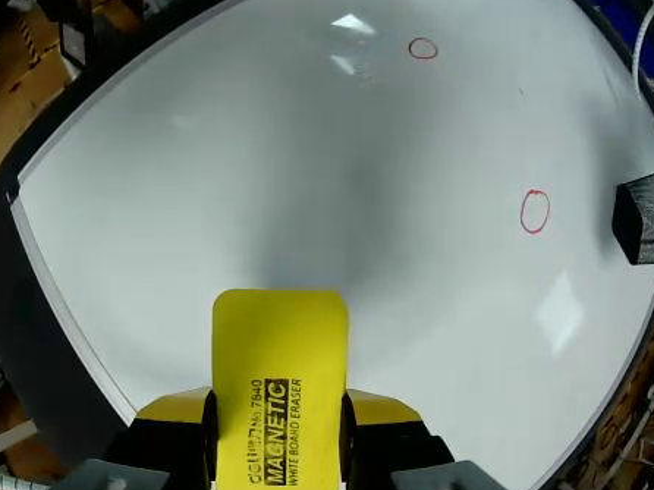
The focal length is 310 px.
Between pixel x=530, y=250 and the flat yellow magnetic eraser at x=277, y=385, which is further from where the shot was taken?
pixel x=530, y=250
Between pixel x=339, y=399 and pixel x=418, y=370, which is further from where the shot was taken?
pixel x=418, y=370
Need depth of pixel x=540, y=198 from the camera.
22.1 centimetres
